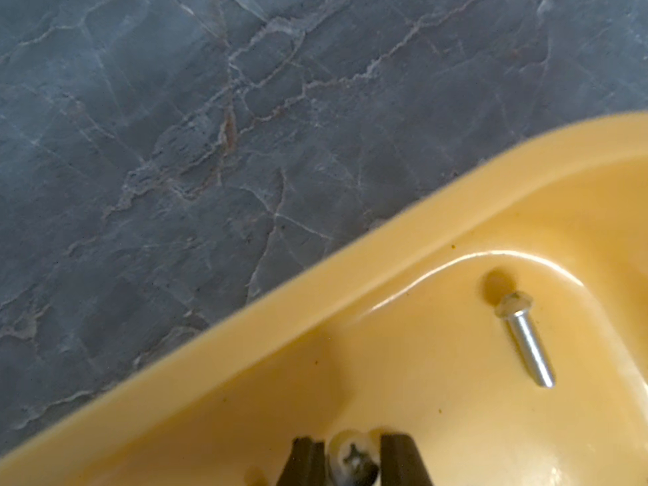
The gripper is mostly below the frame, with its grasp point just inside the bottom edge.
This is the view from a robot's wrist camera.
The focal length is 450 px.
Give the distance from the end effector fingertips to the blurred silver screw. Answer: 1.7 cm
